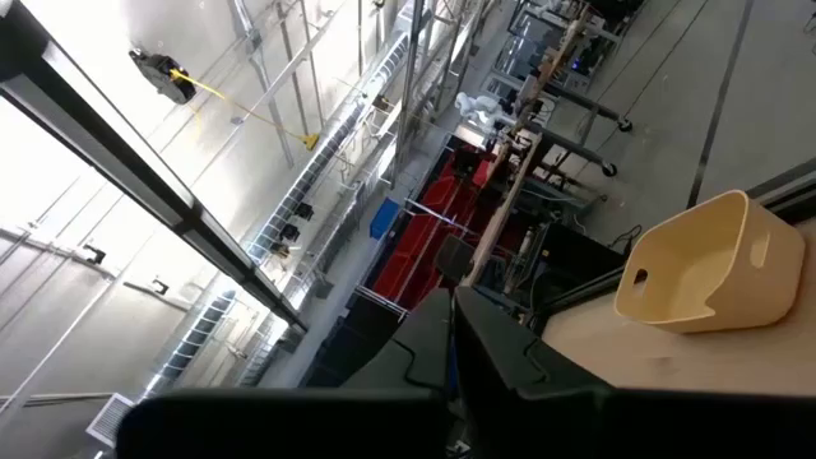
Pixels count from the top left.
The distance from the fingertips to the yellow bin @ <712, 269> is 41.1 cm.
